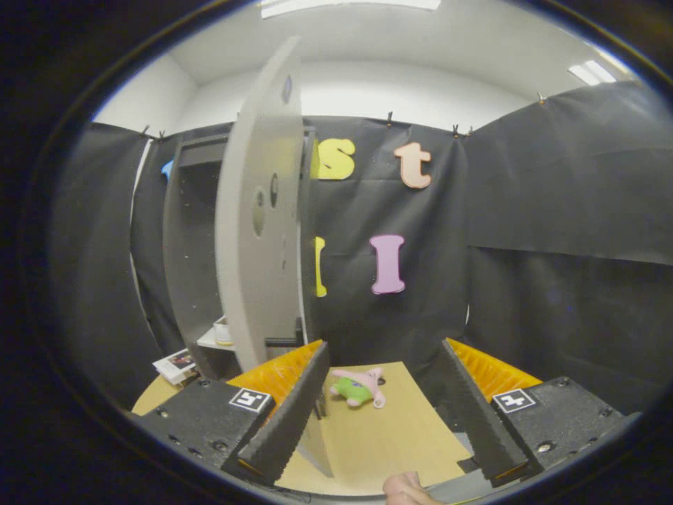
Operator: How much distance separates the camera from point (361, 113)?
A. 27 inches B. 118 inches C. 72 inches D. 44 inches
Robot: D.
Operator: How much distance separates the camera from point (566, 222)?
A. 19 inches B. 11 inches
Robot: A.
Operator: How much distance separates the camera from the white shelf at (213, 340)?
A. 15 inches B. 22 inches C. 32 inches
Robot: B.
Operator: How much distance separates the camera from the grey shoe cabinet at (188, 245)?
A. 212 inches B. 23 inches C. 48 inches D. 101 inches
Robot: B.
